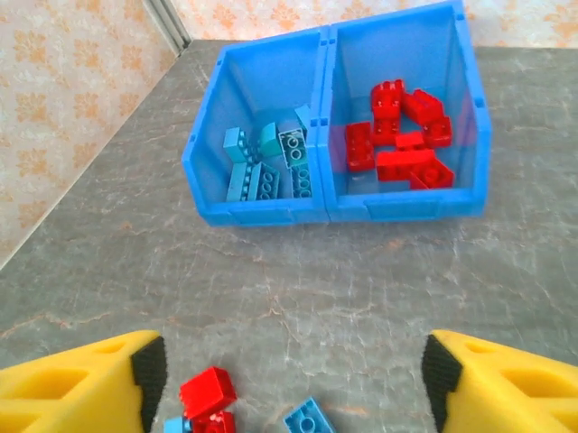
Input: Guess how far the blue bin seen at column 271, row 213 is from the lens.
1: 251 millimetres
2: 394 millimetres
Output: 2
Input: Guess how far the spot at pixel column 92, row 337 is from the lens.
1: 429 millimetres
2: 685 millimetres
Output: 1
Input: Guess how far the spot at pixel column 503, row 17 is from the lens.
1: 474 millimetres
2: 1035 millimetres
3: 217 millimetres
Output: 1
